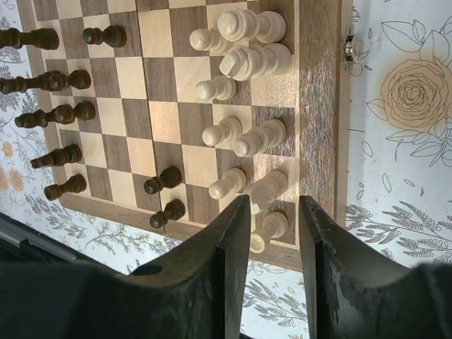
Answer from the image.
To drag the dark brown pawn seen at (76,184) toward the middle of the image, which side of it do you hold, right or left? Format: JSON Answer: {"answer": "right"}
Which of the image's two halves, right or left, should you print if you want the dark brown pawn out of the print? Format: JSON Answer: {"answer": "right"}
